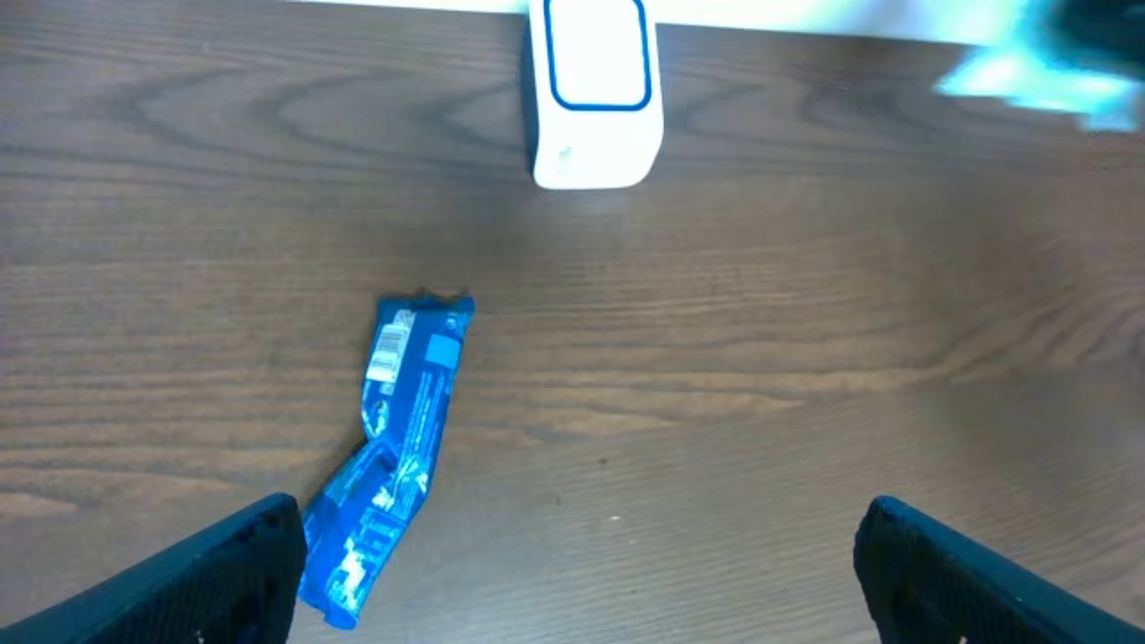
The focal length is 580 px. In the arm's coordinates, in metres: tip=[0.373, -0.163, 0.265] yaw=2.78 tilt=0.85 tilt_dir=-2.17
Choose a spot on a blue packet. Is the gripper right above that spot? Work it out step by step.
Blue packet: at (360, 516)
Spot straight below the gripper: (455, 540)
Error right in the picture ≈ -0.052 m
Error up in the picture ≈ 0.011 m
Picture right, in the arm's axes = (cos(yaw), sin(yaw)) = (cos(2.78), sin(2.78)) = (-0.935, 0.354)
Picture up, in the arm's axes = (-sin(yaw), cos(yaw)) = (-0.354, -0.935)
Move = error right * picture right + error up * picture up = -0.052 * (-0.935, 0.354) + 0.011 * (-0.354, -0.935) = (0.045, -0.029) m
Target = tip + move = (0.373, -0.163) + (0.045, -0.029) = (0.418, -0.192) m
Length of the move = sqrt(0.045^2 + (-0.029)^2) = 0.054 m
Lined up (within 0.02 m)? 0.054 >= 0.02, so no
